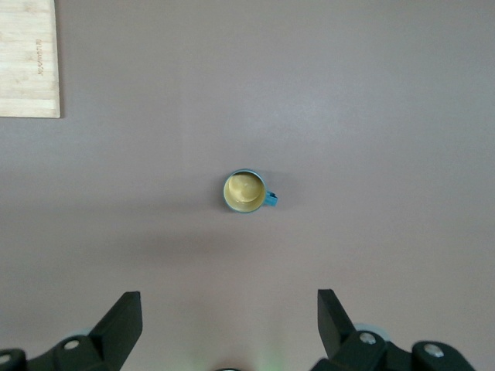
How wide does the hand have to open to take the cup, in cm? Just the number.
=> 8.8
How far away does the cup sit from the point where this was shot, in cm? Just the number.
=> 64.4
